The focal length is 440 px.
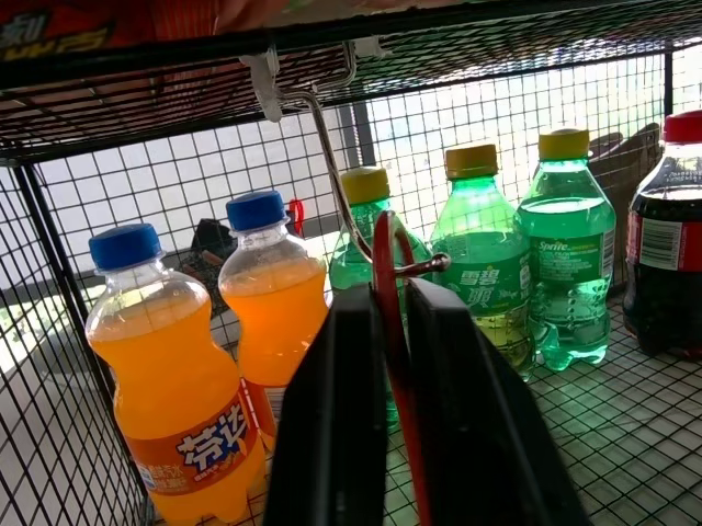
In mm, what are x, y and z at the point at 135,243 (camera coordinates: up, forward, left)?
(10, 195, 98)

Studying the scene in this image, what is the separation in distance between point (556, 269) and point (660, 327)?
90 millimetres

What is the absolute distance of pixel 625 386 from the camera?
0.277 metres

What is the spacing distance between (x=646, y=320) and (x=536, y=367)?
8.0 cm

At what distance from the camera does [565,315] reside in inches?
11.14

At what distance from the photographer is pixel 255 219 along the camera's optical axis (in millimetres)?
216

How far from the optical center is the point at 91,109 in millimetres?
135

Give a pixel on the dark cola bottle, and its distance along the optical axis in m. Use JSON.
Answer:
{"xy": [669, 235], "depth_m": 0.266}

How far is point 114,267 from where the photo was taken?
0.192m

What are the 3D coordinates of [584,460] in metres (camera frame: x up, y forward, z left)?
(-0.103, 0.226, -0.121)

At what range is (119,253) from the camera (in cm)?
19.2

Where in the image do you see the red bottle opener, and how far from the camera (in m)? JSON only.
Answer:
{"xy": [386, 297], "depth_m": 0.089}

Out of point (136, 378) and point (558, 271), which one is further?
point (558, 271)

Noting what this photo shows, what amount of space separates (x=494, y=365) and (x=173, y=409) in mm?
176

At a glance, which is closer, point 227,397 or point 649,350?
point 227,397

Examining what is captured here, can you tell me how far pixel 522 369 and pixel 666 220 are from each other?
0.420 feet

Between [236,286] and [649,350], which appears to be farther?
[649,350]

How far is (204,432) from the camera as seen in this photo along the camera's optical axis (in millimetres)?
203

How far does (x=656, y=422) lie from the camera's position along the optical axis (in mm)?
243
